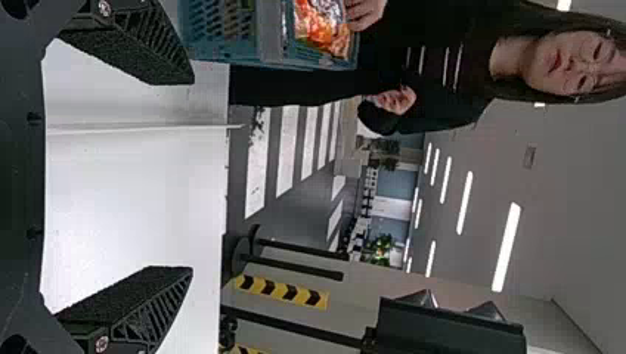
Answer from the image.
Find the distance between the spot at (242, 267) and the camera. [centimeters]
Approx. 272 centimeters
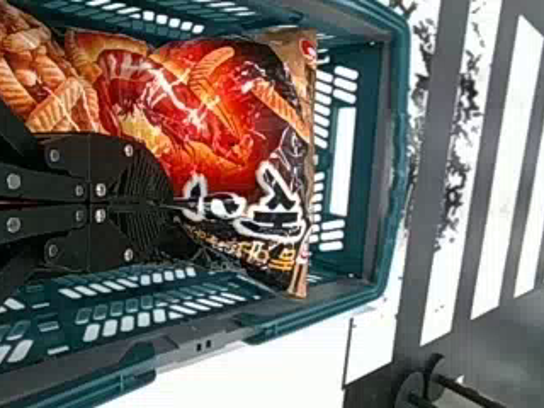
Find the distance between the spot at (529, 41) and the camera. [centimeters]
Approx. 263 centimeters
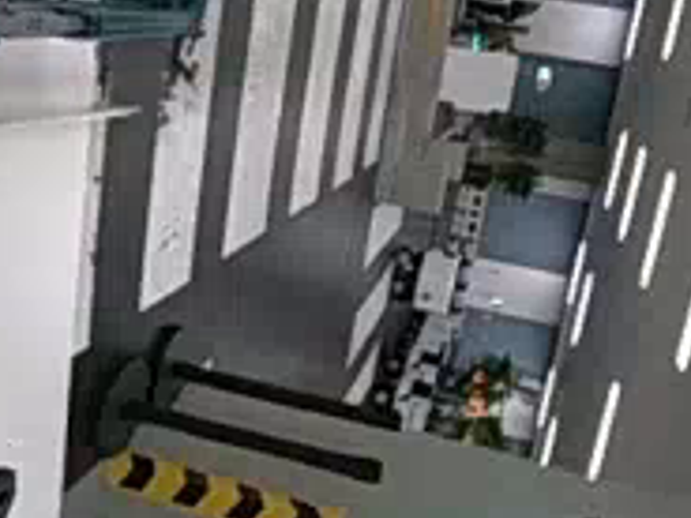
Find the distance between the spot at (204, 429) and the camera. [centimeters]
Approx. 256 centimeters
